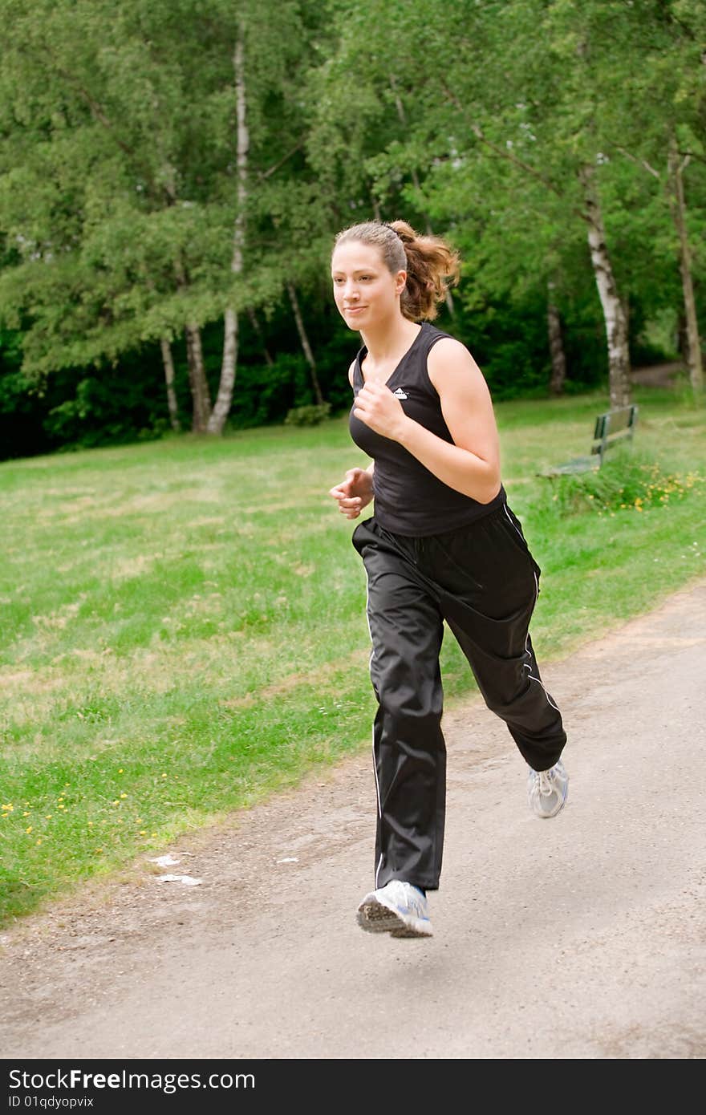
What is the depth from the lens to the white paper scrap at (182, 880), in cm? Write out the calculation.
Edge pixels: (158, 876), (202, 883)
True size across the line of sight ≈ 16.4 cm
Apparent size = √((202 - 158)² + (883 - 876)²) = 45 px
Focal length ≈ 1330 px
Distance = focal length · true size / apparent size = 1330 · 16.4 / 45 = 484.7 cm
